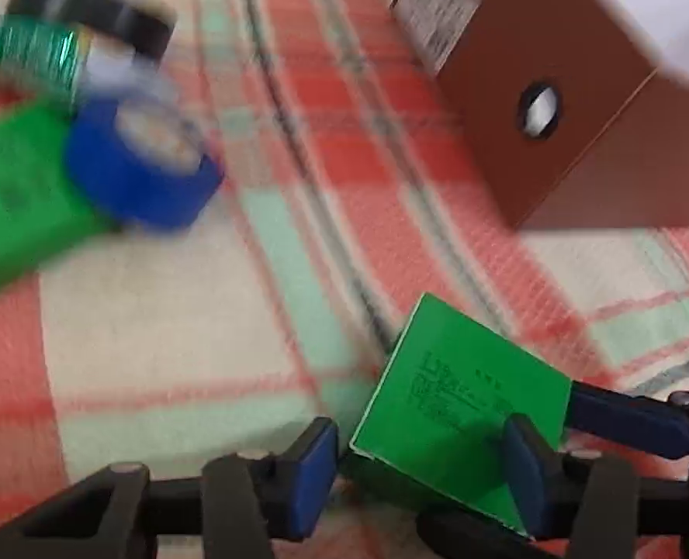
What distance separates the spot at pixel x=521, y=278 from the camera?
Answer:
About 239 millimeters.
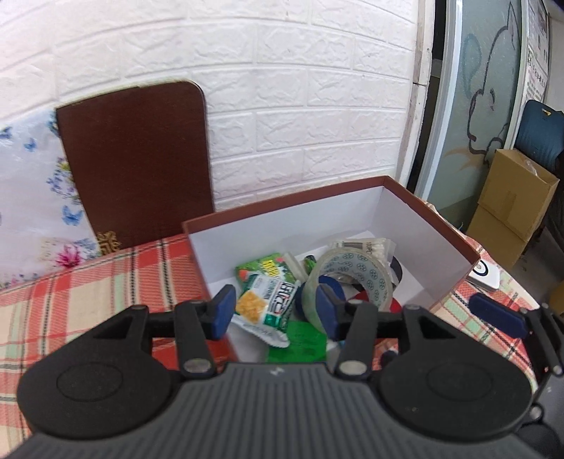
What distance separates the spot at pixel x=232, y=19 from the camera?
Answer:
About 288 millimeters.
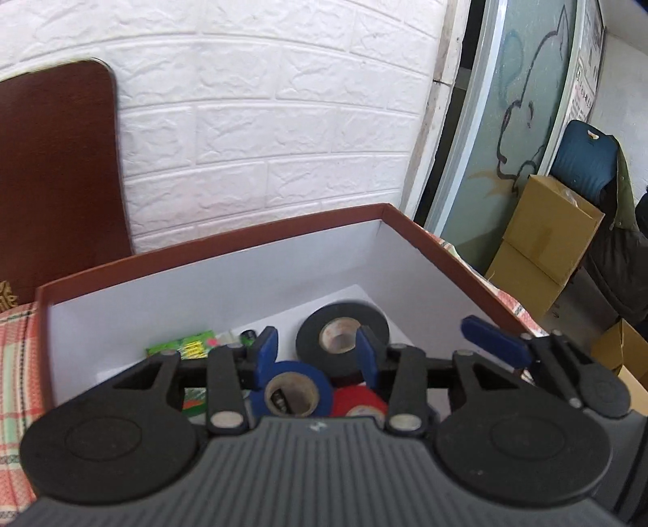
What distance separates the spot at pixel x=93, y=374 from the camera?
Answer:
About 178 millimeters.
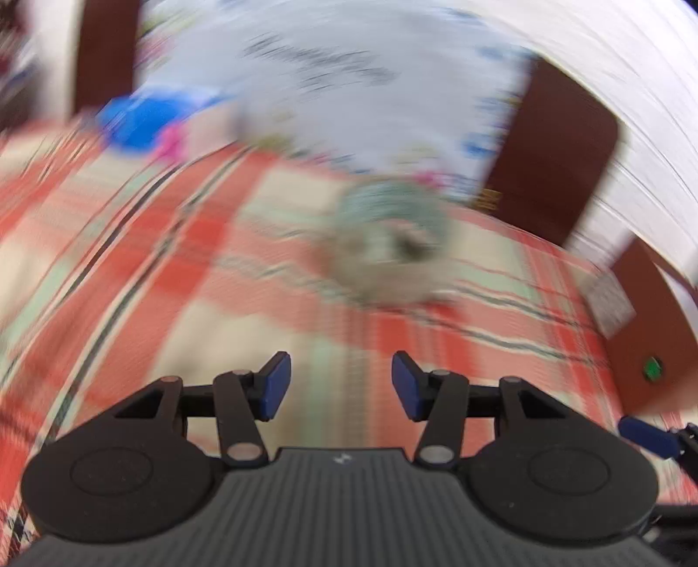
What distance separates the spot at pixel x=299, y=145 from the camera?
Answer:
About 381 millimeters.
